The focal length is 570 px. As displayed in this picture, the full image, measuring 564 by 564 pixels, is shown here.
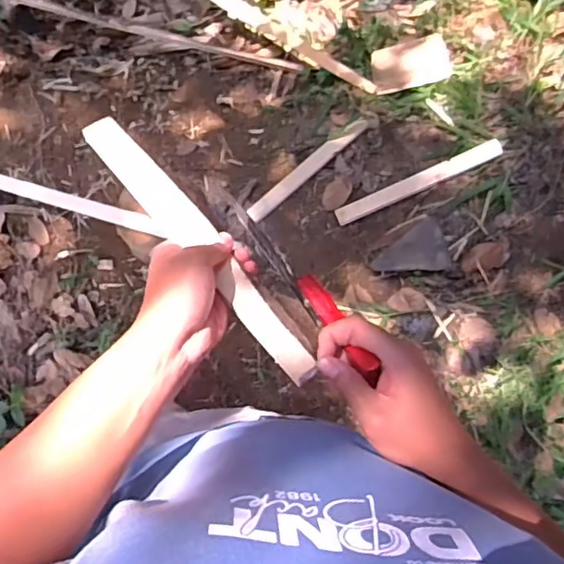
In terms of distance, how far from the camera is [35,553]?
0.402m

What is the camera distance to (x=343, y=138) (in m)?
1.382

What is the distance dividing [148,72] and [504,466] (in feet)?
4.441

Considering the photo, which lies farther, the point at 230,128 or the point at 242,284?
the point at 230,128

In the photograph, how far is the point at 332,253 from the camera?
1.377 m

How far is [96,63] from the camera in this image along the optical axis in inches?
63.16

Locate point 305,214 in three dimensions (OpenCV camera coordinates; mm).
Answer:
(57, -163, 1387)

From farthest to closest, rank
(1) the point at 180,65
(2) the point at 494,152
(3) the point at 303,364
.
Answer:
(1) the point at 180,65 > (2) the point at 494,152 > (3) the point at 303,364

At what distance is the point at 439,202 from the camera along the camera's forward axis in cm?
130.9

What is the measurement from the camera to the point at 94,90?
4.808ft

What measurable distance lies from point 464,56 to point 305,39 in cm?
43.9

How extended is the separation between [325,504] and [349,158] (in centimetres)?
115.6

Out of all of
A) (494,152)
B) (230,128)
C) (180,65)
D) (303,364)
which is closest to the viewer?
(303,364)

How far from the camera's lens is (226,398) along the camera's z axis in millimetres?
1455

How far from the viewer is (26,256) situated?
1.449 metres

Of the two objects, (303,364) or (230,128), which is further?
(230,128)

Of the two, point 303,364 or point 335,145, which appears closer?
point 303,364

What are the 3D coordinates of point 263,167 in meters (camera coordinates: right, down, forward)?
(-0.047, -0.281, 1.408)

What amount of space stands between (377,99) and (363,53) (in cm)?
18.8

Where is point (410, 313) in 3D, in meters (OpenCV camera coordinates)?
(0.296, 0.073, 1.311)

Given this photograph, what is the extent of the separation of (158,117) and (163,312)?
1106mm

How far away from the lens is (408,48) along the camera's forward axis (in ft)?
4.896

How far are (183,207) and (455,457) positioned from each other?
1.128 feet
